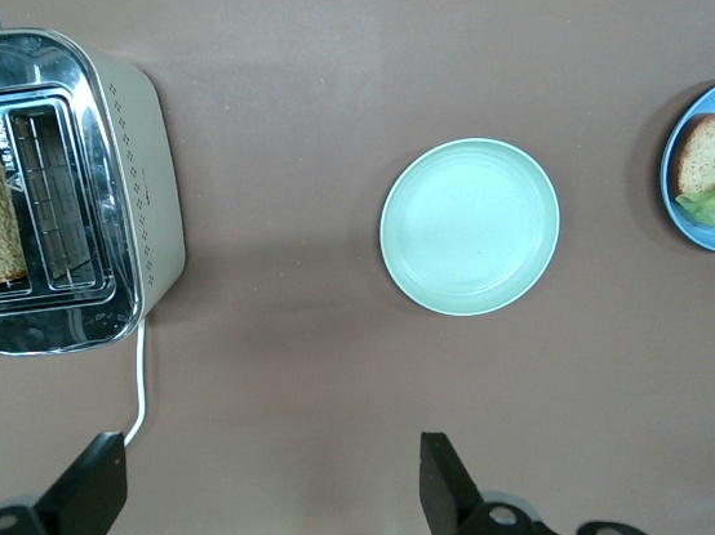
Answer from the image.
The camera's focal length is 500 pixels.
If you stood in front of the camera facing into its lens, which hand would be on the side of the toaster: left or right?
right

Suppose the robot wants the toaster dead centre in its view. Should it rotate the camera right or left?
left

